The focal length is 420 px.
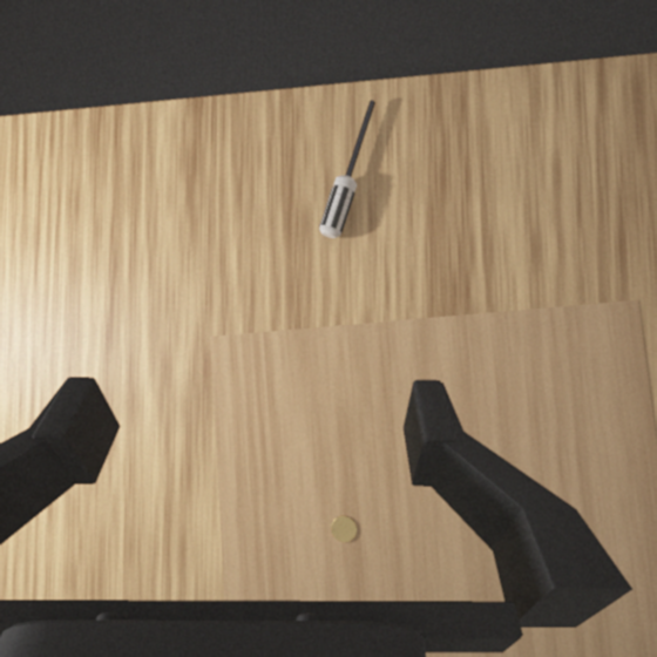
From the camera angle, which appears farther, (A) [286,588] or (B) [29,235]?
(B) [29,235]

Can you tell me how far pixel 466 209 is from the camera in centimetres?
33.7

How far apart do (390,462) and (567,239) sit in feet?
0.72

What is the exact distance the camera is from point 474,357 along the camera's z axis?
0.33m

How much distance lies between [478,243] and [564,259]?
0.215 ft

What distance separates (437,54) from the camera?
1018 millimetres

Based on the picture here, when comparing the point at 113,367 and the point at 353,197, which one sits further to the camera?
the point at 113,367

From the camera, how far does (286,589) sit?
33.7 centimetres

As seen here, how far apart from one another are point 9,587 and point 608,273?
560 millimetres

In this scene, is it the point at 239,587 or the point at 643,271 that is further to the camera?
the point at 239,587

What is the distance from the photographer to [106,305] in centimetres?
37.5

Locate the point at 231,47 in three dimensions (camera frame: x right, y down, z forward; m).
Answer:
(-0.250, -0.724, 1.093)

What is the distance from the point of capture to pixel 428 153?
1.128ft

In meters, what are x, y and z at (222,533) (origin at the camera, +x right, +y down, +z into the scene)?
(-0.087, 0.168, 0.347)

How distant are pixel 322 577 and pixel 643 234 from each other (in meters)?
0.36

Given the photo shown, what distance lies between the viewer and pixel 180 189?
0.37m

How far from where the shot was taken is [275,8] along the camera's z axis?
3.552 ft
